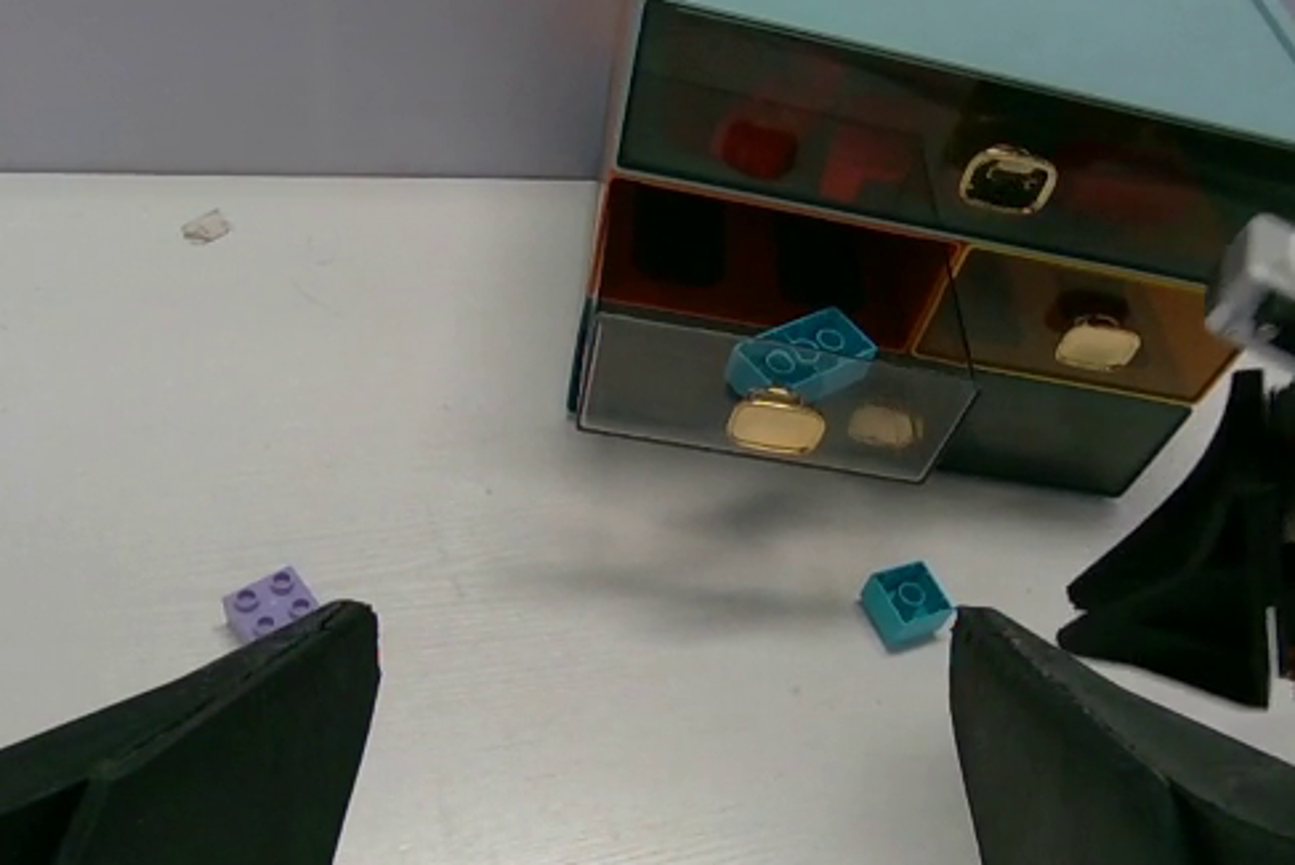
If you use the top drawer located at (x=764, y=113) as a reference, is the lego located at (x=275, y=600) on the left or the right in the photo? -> left
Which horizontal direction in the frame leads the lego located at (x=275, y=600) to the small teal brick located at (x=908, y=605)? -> right
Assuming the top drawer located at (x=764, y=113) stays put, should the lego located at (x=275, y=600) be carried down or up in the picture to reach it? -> up
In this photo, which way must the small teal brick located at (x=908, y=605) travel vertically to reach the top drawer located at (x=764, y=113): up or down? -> up
